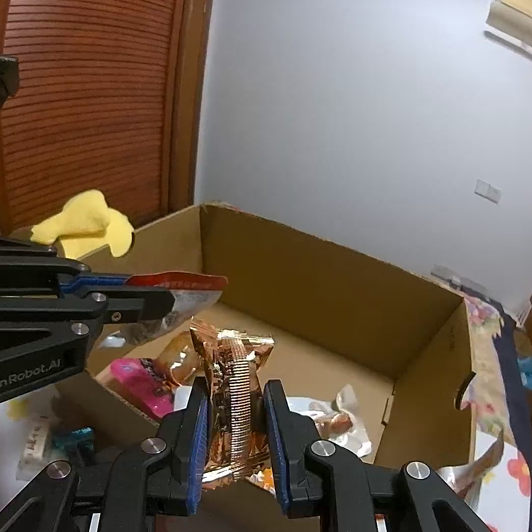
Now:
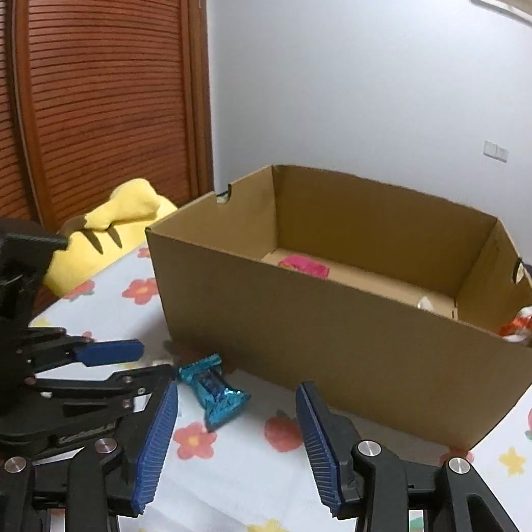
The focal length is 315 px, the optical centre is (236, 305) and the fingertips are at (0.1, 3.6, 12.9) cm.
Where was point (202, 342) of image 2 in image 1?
[85, 410]
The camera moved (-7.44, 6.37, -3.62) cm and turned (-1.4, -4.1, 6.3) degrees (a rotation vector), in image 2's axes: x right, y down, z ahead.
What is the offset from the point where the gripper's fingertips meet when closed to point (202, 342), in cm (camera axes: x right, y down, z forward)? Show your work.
Match in image 1: (85, 410)
Lens distortion: too large to triangulate
Depth by eye ≈ 28.4 cm
Right of the camera = (x - centre x) · depth / focal length = (202 - 236) · 28.4 / 315 = -3.1 cm
Down from the camera = (y - centre y) · depth / focal length = (342 - 305) · 28.4 / 315 = 3.3 cm
From the fingertips = (right, down, depth) - fingertips = (-3.1, 3.3, 28.4) - (0.1, 3.6, 12.9) = (-3.2, -0.3, 15.5) cm
Between the fingers? no
